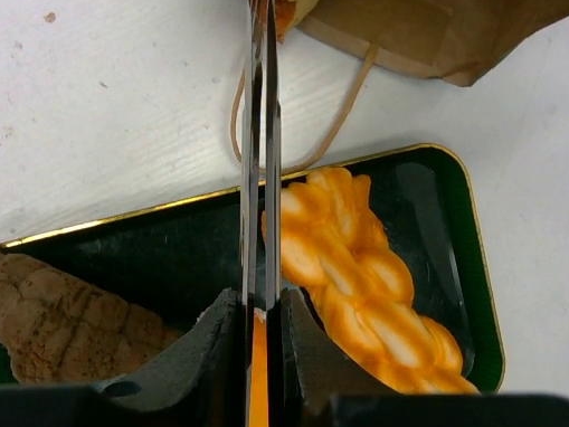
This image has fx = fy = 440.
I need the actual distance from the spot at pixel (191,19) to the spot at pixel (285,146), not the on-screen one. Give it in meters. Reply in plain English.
Best guess: 0.096 m.

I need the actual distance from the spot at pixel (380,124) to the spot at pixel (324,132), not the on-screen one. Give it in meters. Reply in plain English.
Best guess: 0.040 m.

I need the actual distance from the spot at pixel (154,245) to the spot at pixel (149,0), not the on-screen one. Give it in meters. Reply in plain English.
Best guess: 0.148 m.

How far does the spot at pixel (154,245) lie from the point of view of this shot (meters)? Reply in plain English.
The depth is 0.266 m.

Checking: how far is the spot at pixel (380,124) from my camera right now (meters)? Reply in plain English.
About 0.293 m.

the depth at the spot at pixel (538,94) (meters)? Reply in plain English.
About 0.315 m from the camera.

